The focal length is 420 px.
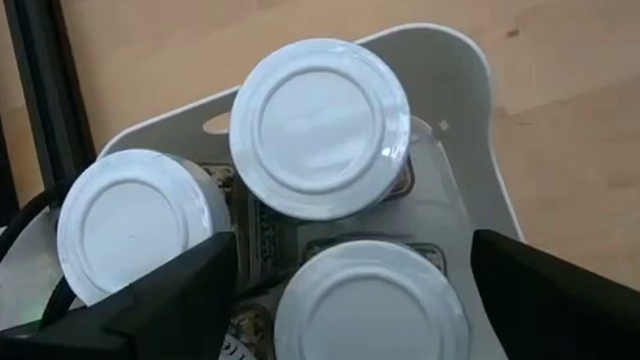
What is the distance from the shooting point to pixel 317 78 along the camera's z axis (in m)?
0.10

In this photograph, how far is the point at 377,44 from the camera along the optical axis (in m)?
0.13

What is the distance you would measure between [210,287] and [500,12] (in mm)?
189

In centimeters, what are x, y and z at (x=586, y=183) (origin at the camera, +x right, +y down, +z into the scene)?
(12.2, 0.2, 19.4)

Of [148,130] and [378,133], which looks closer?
[378,133]

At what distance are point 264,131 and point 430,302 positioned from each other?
0.180ft

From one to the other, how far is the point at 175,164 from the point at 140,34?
159mm

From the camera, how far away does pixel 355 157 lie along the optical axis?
99 millimetres

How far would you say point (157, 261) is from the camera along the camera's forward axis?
0.338 ft

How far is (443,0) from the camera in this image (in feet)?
0.68

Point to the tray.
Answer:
[469,109]

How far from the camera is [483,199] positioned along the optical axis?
194 mm

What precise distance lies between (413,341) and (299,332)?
0.03m

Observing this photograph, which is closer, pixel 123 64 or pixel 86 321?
pixel 86 321

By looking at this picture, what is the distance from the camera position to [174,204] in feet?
0.34

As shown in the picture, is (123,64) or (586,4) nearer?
(586,4)

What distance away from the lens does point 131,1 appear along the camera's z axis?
0.23m

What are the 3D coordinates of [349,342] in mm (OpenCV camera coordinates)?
(7, 37, 95)
